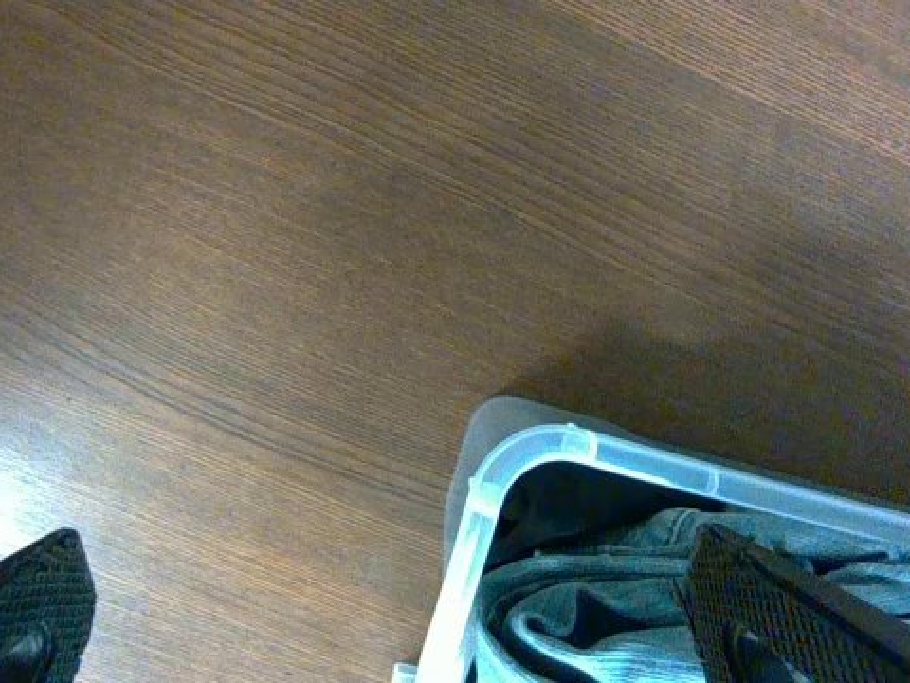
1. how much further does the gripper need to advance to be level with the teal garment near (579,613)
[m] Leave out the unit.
0.083
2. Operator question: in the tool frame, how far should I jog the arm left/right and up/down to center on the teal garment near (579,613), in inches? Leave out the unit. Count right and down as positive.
2.6, 4.3
